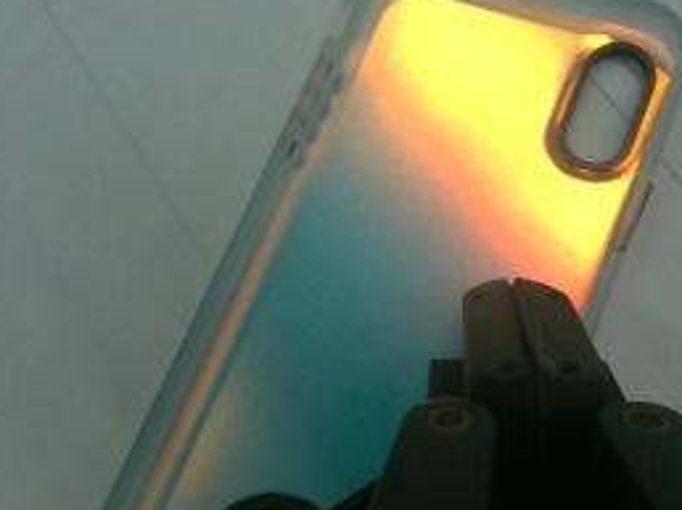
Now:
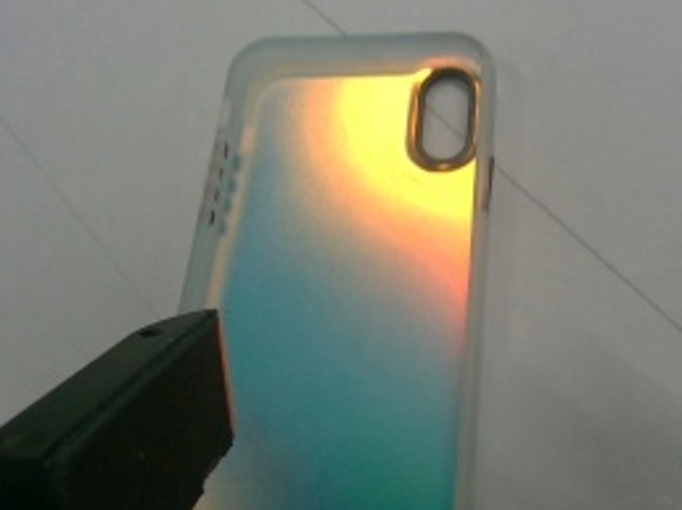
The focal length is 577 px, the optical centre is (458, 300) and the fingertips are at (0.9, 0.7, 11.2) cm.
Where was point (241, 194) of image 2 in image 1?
[332, 123]
